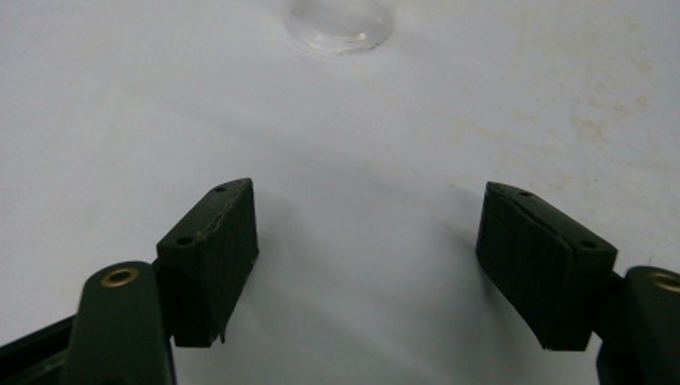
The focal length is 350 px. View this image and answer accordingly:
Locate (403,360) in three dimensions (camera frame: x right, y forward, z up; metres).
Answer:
(0.017, 0.091, -0.044)

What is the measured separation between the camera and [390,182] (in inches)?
4.60

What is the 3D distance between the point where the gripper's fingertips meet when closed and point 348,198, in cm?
0.8

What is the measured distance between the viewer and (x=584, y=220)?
11.1 cm

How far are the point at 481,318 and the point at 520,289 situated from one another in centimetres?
2.7

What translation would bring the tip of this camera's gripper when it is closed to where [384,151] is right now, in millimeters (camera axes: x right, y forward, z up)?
(7, 10, 21)

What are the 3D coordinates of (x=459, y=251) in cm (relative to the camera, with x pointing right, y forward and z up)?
(3.6, 10.6, -1.8)

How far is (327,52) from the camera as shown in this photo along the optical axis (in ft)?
0.481

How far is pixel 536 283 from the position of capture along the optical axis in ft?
0.226

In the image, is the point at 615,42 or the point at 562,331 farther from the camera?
the point at 615,42

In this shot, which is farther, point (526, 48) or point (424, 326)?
point (526, 48)

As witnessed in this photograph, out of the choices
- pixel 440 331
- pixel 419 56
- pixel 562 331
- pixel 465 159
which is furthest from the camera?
pixel 419 56

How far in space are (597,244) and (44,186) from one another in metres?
0.152

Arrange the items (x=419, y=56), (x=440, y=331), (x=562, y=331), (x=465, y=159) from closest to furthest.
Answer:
(x=562, y=331), (x=440, y=331), (x=465, y=159), (x=419, y=56)

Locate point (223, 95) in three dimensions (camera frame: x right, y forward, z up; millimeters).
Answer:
(-44, 134, 37)

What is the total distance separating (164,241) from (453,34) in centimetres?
14.6

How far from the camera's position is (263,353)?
0.298 feet

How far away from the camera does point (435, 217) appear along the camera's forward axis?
0.364 feet

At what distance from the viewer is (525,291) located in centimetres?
7.2

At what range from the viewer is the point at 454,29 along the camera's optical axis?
15.5 centimetres

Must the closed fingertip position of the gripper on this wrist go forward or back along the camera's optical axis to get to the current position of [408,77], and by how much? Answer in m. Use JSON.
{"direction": "forward", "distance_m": 0.028}

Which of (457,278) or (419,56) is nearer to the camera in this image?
(457,278)

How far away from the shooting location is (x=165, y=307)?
6.1cm

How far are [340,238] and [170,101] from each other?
0.084 metres

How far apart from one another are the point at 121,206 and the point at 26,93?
69 mm

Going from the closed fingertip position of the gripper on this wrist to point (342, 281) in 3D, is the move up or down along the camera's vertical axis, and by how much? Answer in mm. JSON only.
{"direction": "down", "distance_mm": 19}
